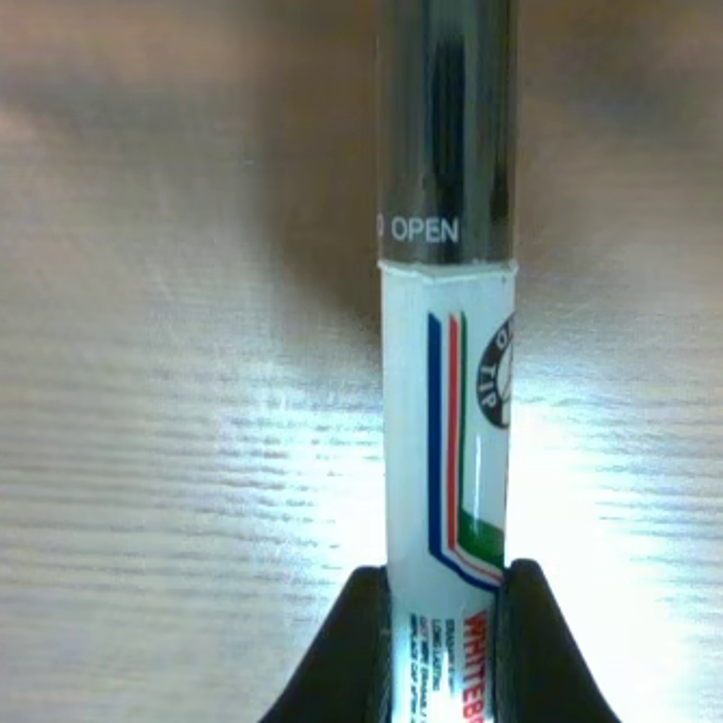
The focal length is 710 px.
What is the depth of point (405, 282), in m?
0.076
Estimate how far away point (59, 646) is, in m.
0.152
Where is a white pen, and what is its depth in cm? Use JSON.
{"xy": [449, 115], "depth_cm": 7.3}
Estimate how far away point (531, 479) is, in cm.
13.7
